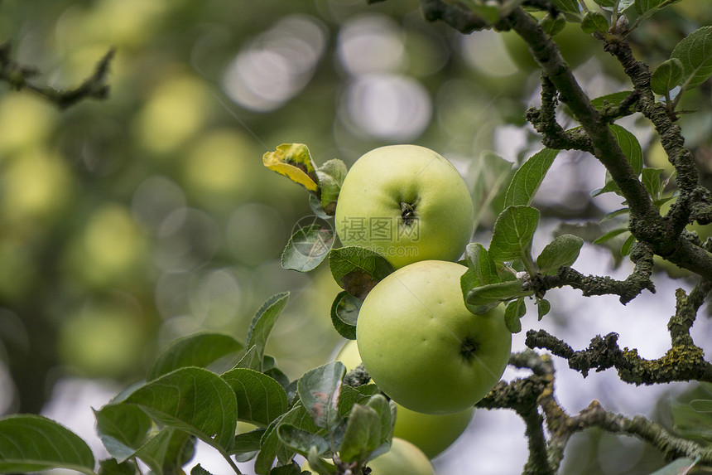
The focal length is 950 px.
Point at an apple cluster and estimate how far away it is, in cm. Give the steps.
Pixel: (420, 294)
Opposite edges: (392, 145), (447, 446)
Span in the image = sqrt((447 - 392)^2 + (446 - 145)^2) = 306 px
Real span ≈ 15.1 cm
Distance = focal length * real span / span in the image = 950 * 15.1 / 306 = 46.9 cm
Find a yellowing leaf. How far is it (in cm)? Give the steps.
Pixel: (293, 164)
Opposite edges: (267, 152), (318, 181)
Span in the image = sqrt((318 - 267)^2 + (181 - 152)^2) = 59 px
Real span ≈ 3.1 cm
Distance = focal length * real span / span in the image = 950 * 3.1 / 59 = 49.9 cm
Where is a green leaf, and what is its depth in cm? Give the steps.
Pixel: (191, 404)
Opposite edges: (141, 386), (236, 421)
Span in the image = sqrt((236 - 141)^2 + (421 - 386)^2) = 101 px
Real span ≈ 4.8 cm
Distance = focal length * real span / span in the image = 950 * 4.8 / 101 = 45.1 cm
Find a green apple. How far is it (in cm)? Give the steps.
Pixel: (430, 340)
Opposite edges: (376, 285), (483, 396)
Span in the image = sqrt((483 - 376)^2 + (396 - 285)^2) = 154 px
Real span ≈ 7.4 cm
Distance = focal length * real span / span in the image = 950 * 7.4 / 154 = 45.6 cm
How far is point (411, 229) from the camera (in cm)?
48.4
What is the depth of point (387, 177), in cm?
48.7
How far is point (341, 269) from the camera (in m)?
0.480
